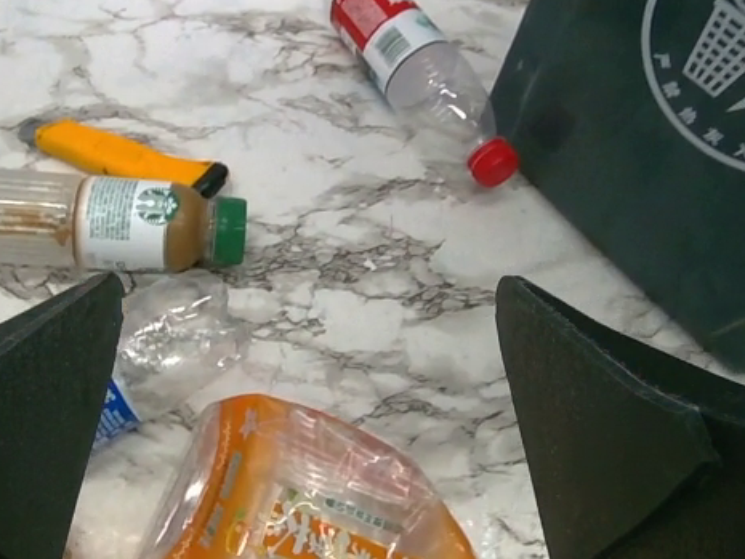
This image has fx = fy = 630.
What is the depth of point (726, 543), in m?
0.065
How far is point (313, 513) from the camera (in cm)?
27.4
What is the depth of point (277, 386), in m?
0.353
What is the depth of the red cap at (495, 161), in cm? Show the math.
Real size ≈ 3.2 cm
Edges: (473, 176), (513, 149)
Size in the image = √((513 − 473)² + (176 − 149)²) = 48 px
Depth = focal length × real size ÷ size in the image = 630 × 3.2 ÷ 48 = 42.0 cm
